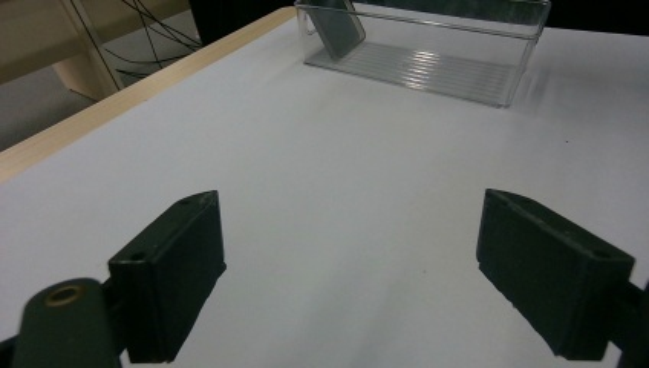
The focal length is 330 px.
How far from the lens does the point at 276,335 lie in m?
0.187

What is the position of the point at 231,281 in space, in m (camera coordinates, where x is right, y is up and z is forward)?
(-0.059, -0.063, 0.213)

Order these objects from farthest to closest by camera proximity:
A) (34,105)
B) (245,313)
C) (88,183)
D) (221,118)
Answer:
(34,105) → (221,118) → (88,183) → (245,313)

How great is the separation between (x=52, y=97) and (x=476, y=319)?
2.436 m

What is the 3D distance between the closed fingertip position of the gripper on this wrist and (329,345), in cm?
10.7

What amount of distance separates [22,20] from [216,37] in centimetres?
70.6

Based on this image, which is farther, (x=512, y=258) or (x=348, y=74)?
(x=348, y=74)

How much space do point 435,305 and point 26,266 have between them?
0.904 feet

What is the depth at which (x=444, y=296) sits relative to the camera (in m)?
0.197

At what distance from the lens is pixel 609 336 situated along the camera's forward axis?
69 mm

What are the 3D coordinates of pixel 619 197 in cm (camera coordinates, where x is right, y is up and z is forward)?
(21.9, -1.0, 24.2)

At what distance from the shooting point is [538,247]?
8.0 cm

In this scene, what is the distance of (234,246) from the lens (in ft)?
0.764

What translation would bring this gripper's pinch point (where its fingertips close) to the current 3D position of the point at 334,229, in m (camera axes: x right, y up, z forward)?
(-0.002, -0.026, 0.126)

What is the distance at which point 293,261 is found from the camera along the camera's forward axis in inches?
8.71

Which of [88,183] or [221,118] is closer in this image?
[88,183]

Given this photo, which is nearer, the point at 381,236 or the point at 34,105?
the point at 381,236

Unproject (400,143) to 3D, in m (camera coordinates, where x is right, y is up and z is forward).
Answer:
(0.071, 0.037, 0.305)

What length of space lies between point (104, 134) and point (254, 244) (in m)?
0.233

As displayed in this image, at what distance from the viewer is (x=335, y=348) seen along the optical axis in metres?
0.180

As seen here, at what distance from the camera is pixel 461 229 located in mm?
232

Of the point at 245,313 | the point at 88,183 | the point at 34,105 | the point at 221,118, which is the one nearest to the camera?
the point at 245,313

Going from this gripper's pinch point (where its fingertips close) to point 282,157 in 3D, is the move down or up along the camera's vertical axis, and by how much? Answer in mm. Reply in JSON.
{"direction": "up", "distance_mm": 30}

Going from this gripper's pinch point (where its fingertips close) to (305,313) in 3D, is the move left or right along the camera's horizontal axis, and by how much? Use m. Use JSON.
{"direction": "left", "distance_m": 0.021}

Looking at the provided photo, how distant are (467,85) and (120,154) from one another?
14.01 inches

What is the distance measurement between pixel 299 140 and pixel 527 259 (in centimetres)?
25.3

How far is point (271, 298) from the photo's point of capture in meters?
0.203
